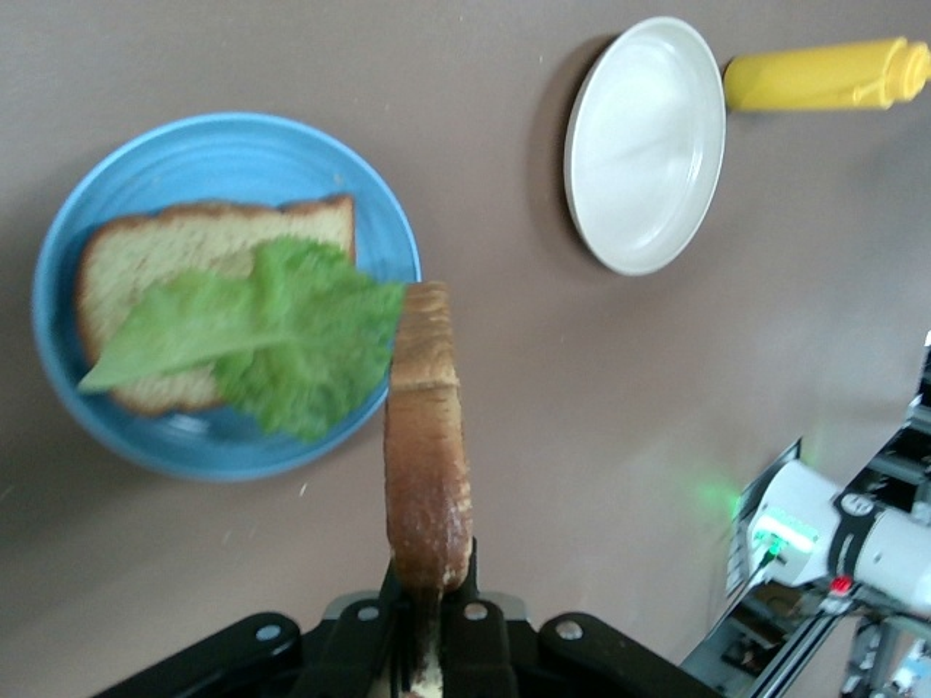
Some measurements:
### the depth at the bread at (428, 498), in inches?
It's roughly 5 in from the lens.

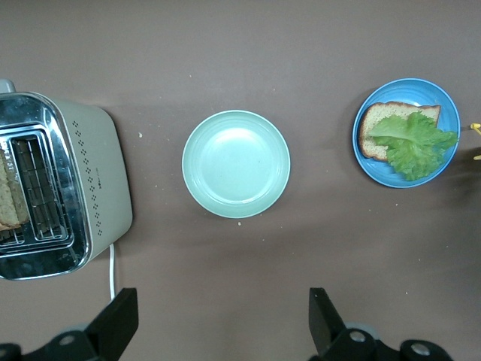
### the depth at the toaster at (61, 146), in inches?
It's roughly 15 in from the lens.

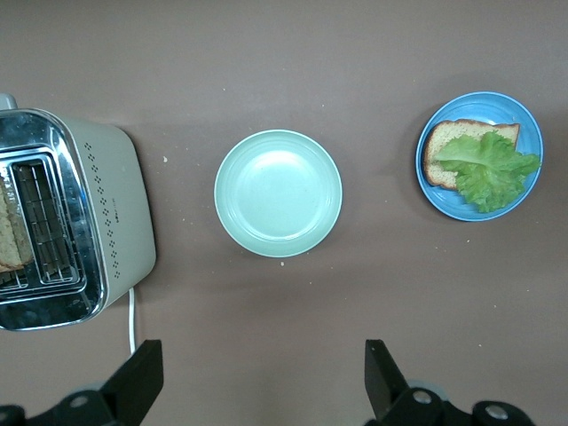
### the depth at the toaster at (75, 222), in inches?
It's roughly 15 in from the lens.

